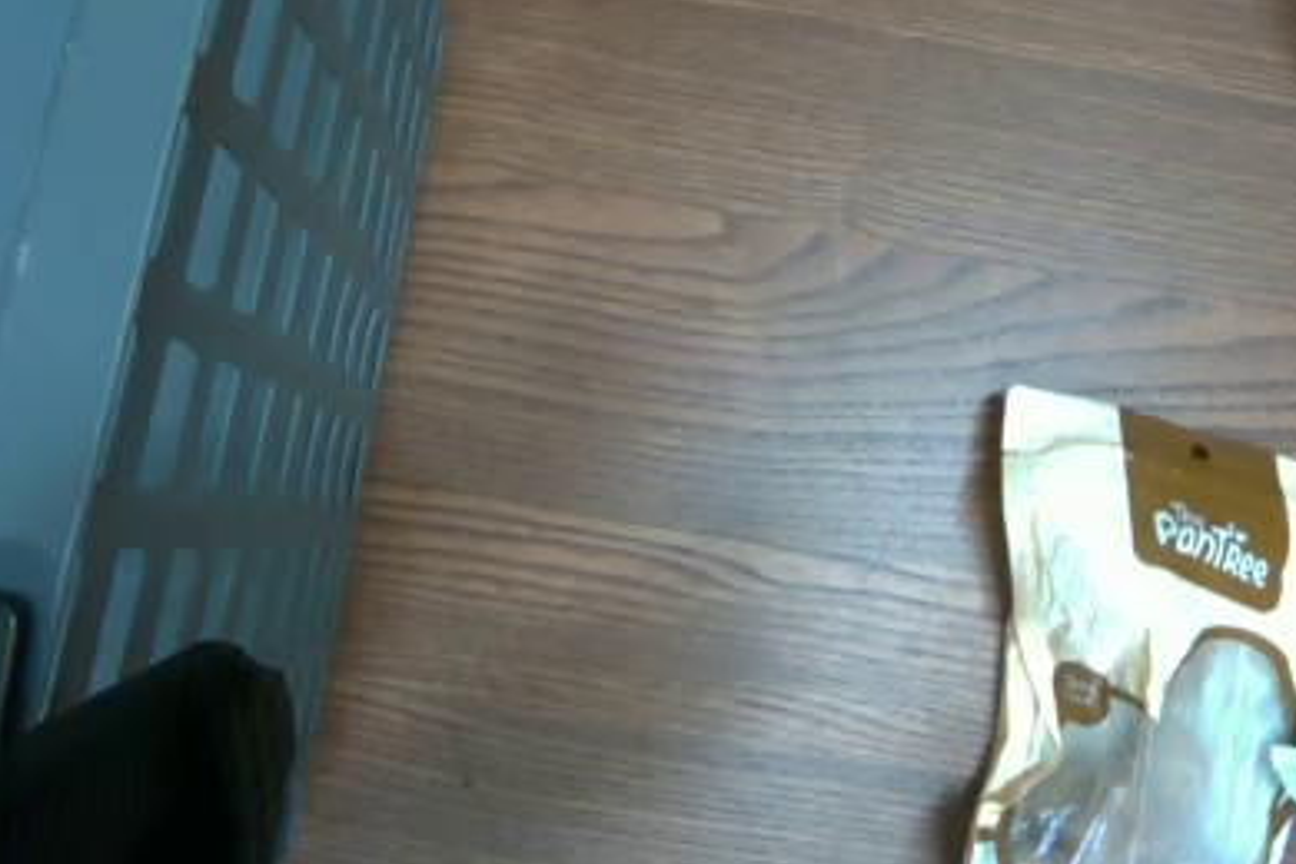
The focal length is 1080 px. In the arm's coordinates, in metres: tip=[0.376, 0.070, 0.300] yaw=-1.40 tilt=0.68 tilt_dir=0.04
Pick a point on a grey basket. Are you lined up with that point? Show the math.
Grey basket: pixel (171, 61)
Going straight down, the gripper lands at: (702, 601)
Offset right in the picture ≈ -0.086 m
Offset up in the picture ≈ 0.085 m
Picture right, in the arm's axes = (cos(yaw), sin(yaw)) = (cos(-1.40), sin(-1.40)) = (0.170, -0.985)
Picture up, in the arm's axes = (-sin(yaw), cos(yaw)) = (0.985, 0.170)
Move = offset right × picture right + offset up × picture up = -0.086 × (0.170, -0.985) + 0.085 × (0.985, 0.170) = (0.069, 0.099) m
Goal = tip + move = (0.376, 0.070) + (0.069, 0.099) = (0.445, 0.169) m
Distance to move = √(0.069² + 0.099²) = 0.121 m
Lined up (within 0.02 m)? 0.121 ≥ 0.02, so no
